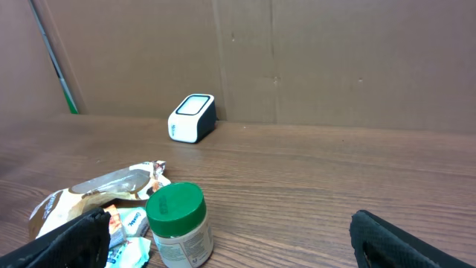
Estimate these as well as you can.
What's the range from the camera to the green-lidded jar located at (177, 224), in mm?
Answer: 249 mm.
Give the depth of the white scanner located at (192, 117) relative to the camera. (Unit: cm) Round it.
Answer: 58 cm.
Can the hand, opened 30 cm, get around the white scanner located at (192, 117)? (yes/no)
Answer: Yes.
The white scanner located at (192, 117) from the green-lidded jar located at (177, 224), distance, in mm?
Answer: 359 mm.
